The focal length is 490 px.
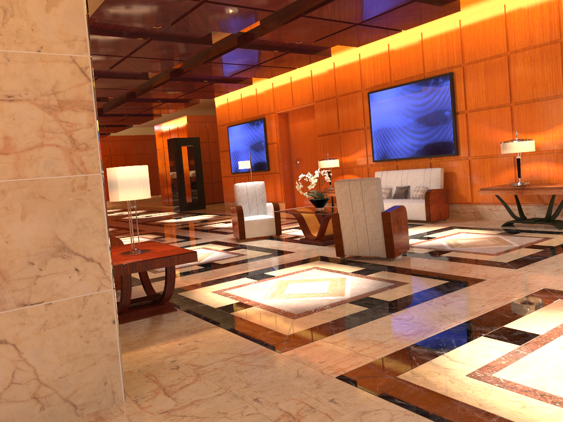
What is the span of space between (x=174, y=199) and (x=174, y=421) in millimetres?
14748

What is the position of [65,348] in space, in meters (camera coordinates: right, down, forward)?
(-1.06, 0.77, 2.38)

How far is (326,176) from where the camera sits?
766 cm

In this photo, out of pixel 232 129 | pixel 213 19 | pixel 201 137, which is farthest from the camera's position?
pixel 201 137

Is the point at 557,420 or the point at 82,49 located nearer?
the point at 557,420

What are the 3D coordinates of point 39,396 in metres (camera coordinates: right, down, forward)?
(-1.15, 0.97, 2.31)

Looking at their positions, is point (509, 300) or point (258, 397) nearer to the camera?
point (258, 397)

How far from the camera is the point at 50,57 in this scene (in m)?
2.36

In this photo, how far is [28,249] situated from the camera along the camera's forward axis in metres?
2.29

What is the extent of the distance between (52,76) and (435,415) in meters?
2.37

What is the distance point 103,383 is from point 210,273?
3181mm

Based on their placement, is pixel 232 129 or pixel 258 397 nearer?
pixel 258 397

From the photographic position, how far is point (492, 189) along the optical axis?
23.6ft

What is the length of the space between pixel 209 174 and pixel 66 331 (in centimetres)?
1700

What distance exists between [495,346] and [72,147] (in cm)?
259

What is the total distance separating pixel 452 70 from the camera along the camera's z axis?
851 cm

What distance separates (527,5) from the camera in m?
7.38

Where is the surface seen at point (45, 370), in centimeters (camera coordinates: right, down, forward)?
(-113, 85, 233)

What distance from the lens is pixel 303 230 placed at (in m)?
7.37

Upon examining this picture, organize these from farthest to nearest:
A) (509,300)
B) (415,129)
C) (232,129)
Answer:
1. (232,129)
2. (415,129)
3. (509,300)

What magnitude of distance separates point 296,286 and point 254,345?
1560mm

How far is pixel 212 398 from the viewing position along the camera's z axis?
8.18ft

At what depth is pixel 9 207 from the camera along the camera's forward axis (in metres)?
2.25
